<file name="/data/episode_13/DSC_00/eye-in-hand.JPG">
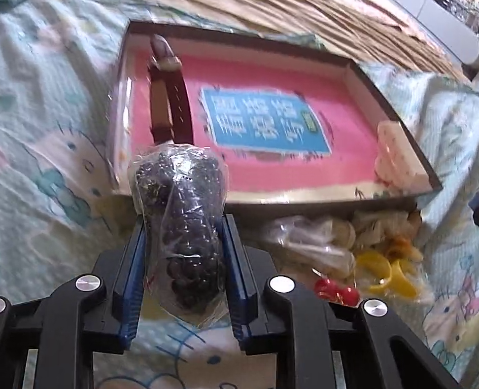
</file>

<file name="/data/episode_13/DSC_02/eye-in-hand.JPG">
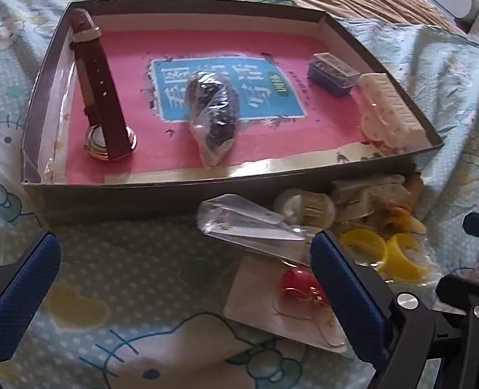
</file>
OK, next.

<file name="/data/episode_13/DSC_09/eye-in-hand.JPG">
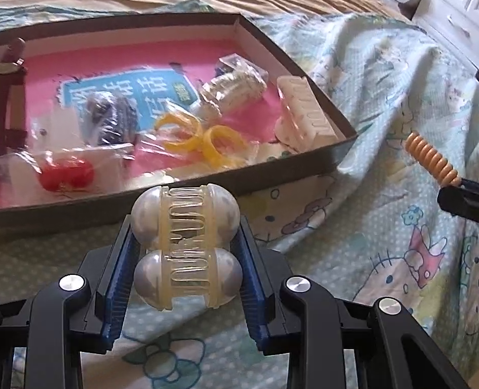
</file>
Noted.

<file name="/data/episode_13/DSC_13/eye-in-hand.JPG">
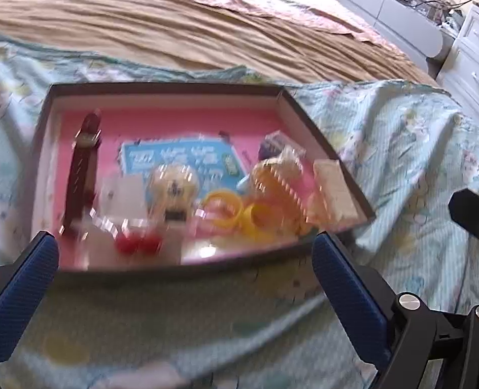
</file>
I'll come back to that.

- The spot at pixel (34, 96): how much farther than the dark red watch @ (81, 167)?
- The spot at pixel (34, 96) is 11.1 centimeters farther back.
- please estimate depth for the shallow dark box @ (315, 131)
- The shallow dark box @ (315, 131) sits about 36.5 centimeters away.
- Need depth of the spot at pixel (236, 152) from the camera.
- I'd say 34.5 centimeters.
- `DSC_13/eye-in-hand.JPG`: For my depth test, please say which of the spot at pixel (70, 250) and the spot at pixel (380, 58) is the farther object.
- Looks like the spot at pixel (380, 58).
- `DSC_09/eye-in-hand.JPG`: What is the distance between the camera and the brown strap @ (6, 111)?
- 14.9 centimeters from the camera.
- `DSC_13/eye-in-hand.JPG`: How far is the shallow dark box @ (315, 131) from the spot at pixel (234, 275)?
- My estimate is 20.5 centimeters.
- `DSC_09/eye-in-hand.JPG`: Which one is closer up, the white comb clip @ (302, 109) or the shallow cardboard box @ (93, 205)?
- The shallow cardboard box, I think.
